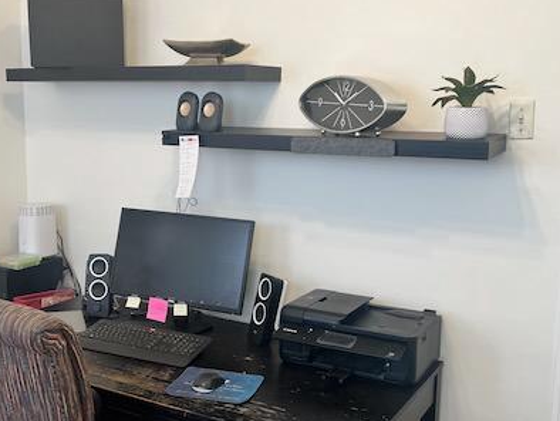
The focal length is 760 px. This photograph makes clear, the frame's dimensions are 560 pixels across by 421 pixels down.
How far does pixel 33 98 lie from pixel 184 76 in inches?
35.6

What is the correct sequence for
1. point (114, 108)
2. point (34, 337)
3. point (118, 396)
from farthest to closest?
point (114, 108) → point (118, 396) → point (34, 337)

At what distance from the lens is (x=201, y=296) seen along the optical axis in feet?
8.18

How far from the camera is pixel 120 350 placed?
2.30 meters

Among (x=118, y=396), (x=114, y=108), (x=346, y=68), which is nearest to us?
(x=118, y=396)

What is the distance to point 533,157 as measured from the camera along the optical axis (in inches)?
85.3

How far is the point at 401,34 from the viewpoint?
2.29m

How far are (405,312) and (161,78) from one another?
1.09m

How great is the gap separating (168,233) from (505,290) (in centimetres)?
110

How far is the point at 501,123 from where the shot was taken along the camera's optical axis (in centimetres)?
218

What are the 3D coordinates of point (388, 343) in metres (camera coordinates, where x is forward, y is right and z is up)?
(2.10, 0.30, -0.37)

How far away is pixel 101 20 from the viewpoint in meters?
2.65

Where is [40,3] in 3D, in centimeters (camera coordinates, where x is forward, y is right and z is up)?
(262, -84, 73)

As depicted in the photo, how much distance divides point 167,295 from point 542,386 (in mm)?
1202

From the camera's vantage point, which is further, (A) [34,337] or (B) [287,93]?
(B) [287,93]

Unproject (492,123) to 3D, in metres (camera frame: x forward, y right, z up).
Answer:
(2.18, 0.60, 0.25)

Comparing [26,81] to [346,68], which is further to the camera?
[26,81]

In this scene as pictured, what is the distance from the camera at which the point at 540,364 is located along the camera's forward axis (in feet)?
7.30

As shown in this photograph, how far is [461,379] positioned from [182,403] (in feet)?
2.92

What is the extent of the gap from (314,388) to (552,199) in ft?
2.76

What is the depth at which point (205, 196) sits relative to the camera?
8.90ft

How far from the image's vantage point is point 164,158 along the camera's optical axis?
2.77 m

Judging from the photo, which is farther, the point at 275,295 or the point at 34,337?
the point at 275,295
